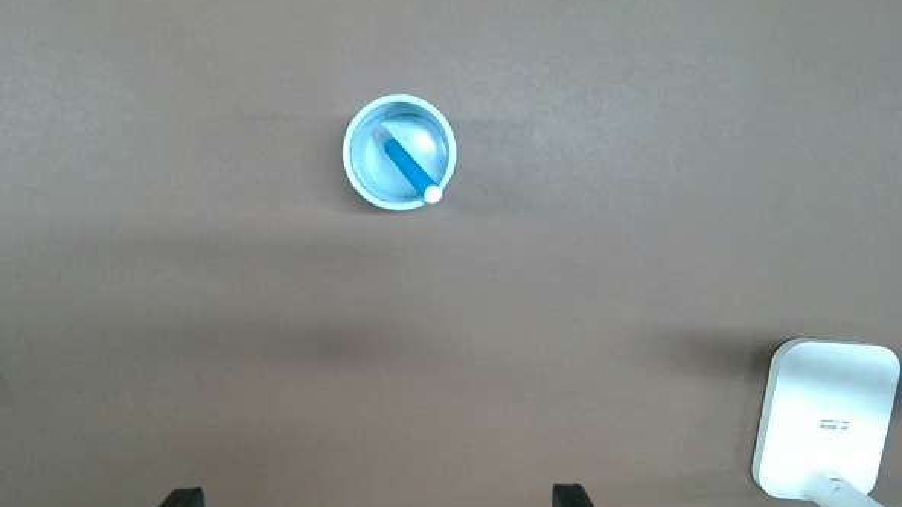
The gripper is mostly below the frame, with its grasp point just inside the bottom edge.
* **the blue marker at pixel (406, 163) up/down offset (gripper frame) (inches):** up by 5
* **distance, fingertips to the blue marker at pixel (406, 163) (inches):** 14
